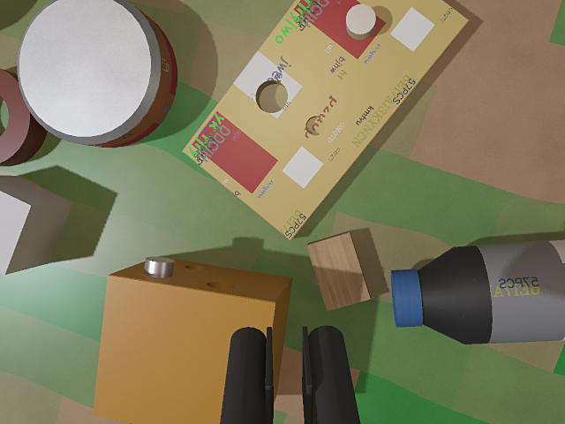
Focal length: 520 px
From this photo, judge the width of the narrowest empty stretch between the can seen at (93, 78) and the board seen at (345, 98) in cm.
2.2
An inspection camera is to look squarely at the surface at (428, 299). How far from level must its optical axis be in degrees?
59
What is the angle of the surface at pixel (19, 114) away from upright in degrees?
90
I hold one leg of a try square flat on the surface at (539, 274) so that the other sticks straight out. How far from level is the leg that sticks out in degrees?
60
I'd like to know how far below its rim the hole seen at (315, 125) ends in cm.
0.5
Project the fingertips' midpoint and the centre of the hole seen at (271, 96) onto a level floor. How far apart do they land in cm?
10.2
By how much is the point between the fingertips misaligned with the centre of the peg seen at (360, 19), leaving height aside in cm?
13.7
